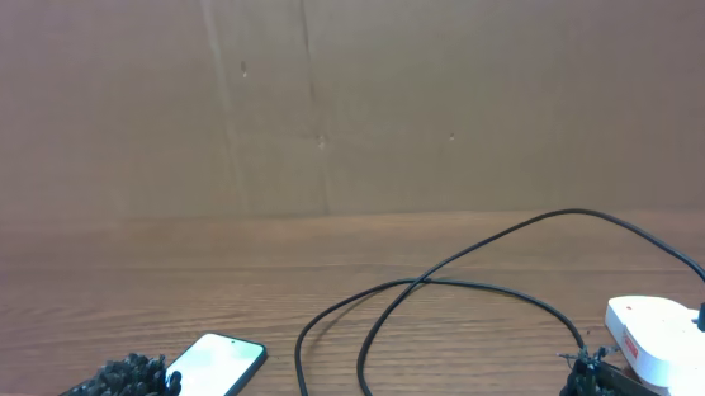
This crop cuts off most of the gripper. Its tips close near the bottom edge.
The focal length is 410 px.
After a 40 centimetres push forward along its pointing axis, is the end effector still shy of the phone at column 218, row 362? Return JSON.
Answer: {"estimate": false}
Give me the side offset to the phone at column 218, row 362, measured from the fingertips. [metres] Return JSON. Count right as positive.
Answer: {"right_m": -0.134}
